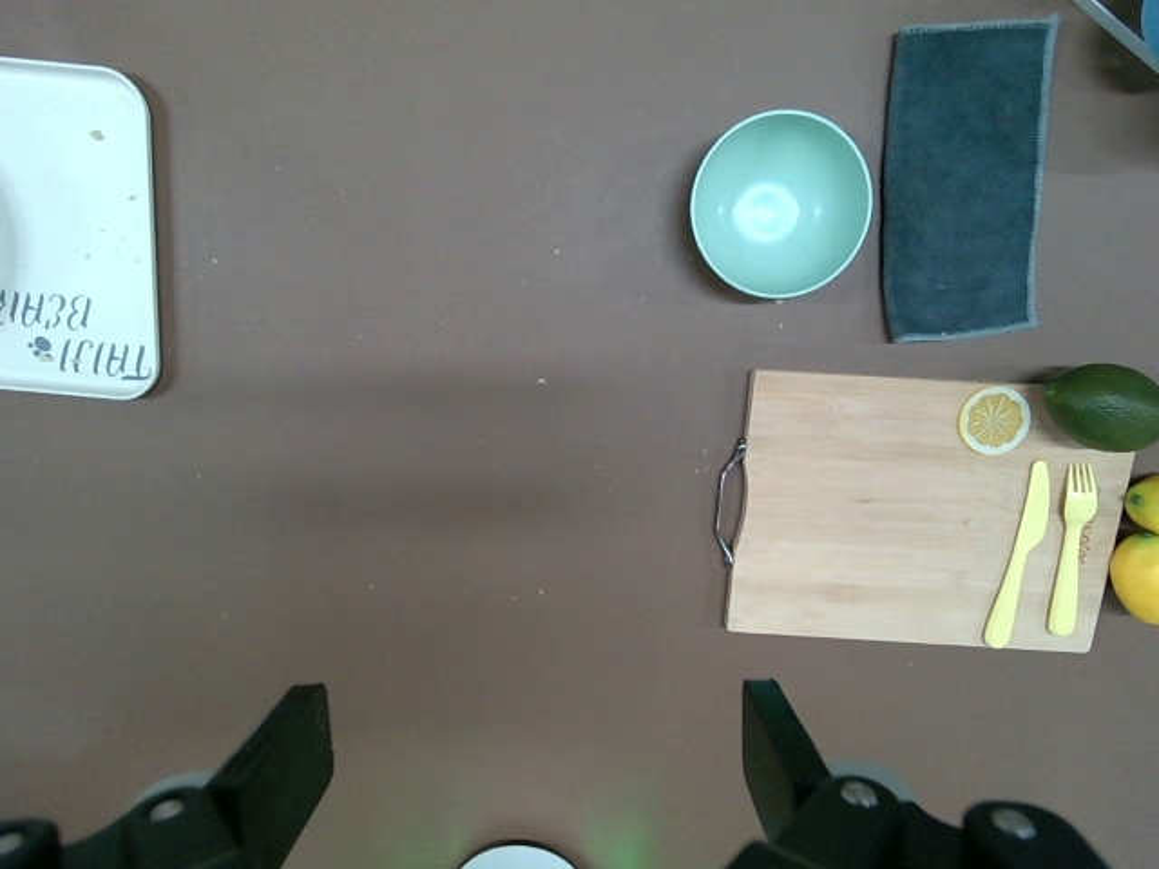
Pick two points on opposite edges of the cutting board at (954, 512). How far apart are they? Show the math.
Actual size ≈ 32.5 cm
Edges: (744, 500), (1118, 522)
Size in pixels = sqrt((1118 - 744)^2 + (522 - 500)^2) = 375 px
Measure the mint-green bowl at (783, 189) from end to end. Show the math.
Actual size ≈ 13.6 cm
Edges: (781, 111), (781, 297)
Size in pixels = 297 - 111 = 186 px
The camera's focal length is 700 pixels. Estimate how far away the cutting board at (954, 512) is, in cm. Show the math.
Distance from the camera = focal length * actual size / size in pixels = 700 * 32.5 / 375 = 60.7 cm
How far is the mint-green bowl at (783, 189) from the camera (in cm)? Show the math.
Distance from the camera = focal length * actual size / size in pixels = 700 * 13.6 / 186 = 51.2 cm
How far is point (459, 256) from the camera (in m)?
0.577
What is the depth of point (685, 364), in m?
0.591
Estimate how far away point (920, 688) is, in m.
0.646
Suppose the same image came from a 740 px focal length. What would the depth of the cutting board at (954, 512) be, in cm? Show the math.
Distance from the camera = focal length * actual size / size in pixels = 740 * 32.5 / 375 = 64.1 cm
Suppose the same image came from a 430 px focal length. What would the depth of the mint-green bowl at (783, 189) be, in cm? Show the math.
Distance from the camera = focal length * actual size / size in pixels = 430 * 13.6 / 186 = 31.4 cm
